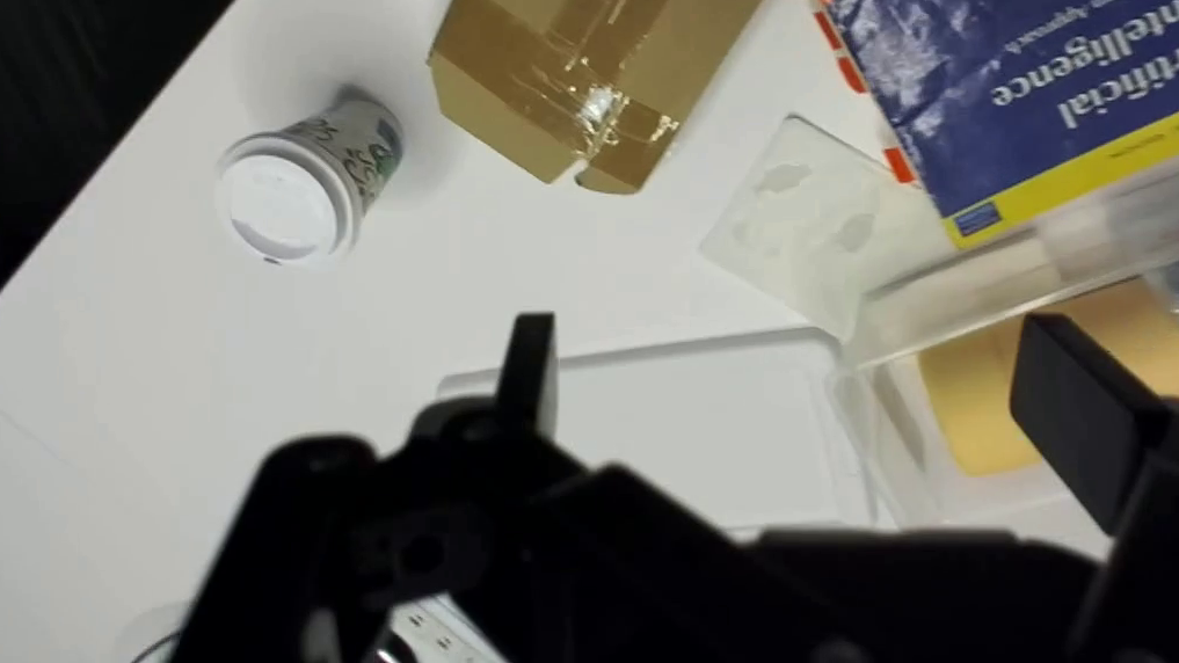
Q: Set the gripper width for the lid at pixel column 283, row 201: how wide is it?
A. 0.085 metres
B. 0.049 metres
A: A. 0.085 metres
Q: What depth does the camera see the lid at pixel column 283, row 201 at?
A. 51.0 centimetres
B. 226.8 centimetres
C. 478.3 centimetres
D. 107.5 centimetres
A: A. 51.0 centimetres
